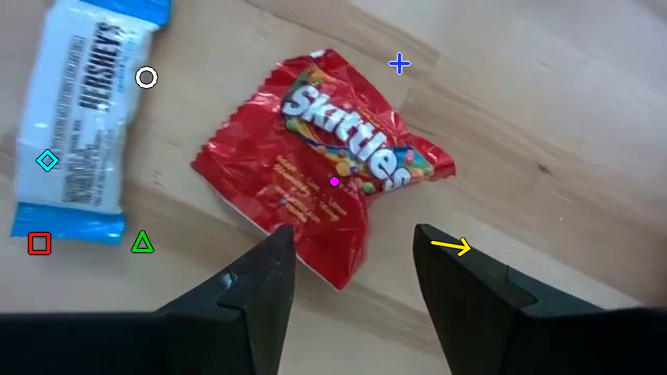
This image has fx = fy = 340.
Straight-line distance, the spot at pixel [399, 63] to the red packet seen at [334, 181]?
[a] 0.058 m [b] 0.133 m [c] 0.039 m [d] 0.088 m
a
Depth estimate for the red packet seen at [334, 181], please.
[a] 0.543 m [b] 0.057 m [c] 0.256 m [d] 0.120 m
d
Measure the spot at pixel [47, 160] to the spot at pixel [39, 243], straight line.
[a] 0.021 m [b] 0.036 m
b
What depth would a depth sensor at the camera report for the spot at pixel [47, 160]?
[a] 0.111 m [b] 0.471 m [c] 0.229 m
a
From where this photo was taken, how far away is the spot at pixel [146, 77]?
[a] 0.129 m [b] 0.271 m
a
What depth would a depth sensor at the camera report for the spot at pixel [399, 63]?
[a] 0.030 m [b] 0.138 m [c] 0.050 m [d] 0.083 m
b
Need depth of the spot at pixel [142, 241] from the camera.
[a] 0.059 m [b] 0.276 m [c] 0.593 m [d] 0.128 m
d
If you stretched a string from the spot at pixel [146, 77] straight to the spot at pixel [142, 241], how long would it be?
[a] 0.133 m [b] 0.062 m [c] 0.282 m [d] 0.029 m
b
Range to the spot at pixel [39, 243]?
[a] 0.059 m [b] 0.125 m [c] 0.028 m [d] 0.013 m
b
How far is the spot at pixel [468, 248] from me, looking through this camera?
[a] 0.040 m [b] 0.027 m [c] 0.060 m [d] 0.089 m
d
